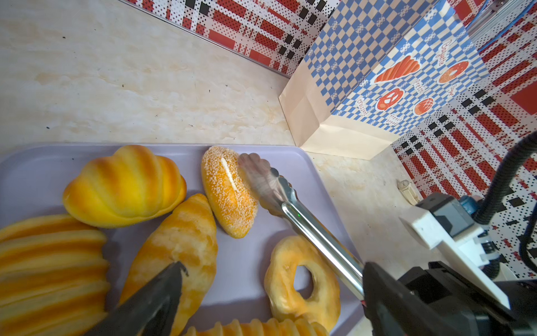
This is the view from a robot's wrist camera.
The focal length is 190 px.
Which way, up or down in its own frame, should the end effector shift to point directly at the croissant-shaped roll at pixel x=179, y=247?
down

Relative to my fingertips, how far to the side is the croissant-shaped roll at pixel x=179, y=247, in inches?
left by 3.0

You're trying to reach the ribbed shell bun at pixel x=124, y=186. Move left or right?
left

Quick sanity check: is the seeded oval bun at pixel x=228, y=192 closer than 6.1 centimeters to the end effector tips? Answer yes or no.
No

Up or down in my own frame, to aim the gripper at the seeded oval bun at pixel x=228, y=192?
down

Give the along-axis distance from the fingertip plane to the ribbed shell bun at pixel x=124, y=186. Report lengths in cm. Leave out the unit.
6.9

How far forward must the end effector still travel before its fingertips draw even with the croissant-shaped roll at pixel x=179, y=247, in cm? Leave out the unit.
5.2

